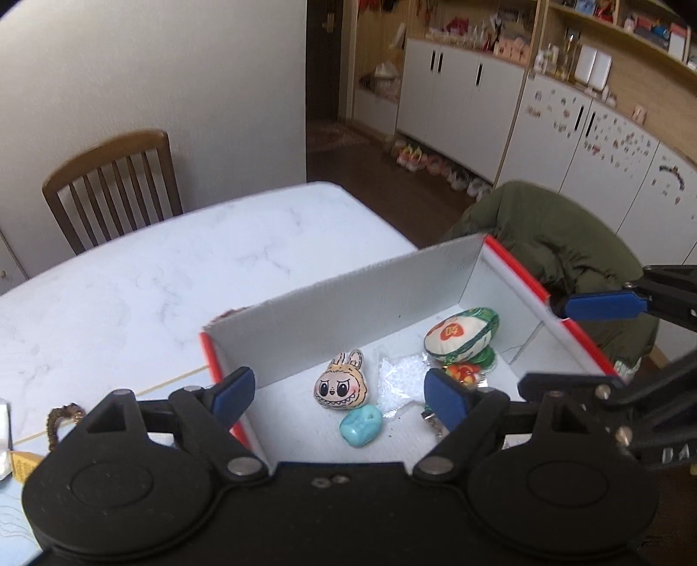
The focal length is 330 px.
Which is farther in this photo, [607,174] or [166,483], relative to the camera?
[607,174]

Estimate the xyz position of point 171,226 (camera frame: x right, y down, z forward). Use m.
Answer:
(-0.272, -0.113, 0.459)

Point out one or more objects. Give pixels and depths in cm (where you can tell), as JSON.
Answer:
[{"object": "wooden chair", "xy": [113, 187], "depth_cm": 83.0}, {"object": "bunny-face plush", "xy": [342, 388], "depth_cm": 26.9}, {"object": "turquoise stone", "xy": [360, 428], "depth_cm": 25.4}, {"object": "brown bead bracelet", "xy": [55, 418]}, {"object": "green jacket", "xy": [553, 244], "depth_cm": 57.0}, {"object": "embroidered white-and-green pouch", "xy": [462, 335], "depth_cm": 27.4}]

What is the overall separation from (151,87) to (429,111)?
6.062 feet

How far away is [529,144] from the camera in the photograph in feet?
4.785

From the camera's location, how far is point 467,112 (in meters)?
1.716

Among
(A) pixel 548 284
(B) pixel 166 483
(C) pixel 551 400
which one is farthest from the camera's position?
(A) pixel 548 284

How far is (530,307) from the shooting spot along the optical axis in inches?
10.70

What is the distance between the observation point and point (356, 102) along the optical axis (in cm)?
260.4

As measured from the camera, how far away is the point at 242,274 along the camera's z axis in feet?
1.307

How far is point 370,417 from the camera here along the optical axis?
0.259m

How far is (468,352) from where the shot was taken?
270 millimetres

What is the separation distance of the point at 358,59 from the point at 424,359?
9.710 ft

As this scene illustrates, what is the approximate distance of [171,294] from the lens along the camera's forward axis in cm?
36.9

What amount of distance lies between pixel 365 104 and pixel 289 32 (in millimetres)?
1896

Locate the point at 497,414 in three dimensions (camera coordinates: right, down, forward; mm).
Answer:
(43, 33, 79)

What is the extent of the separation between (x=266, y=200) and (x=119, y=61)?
79.7 centimetres

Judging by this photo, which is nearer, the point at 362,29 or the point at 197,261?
the point at 197,261
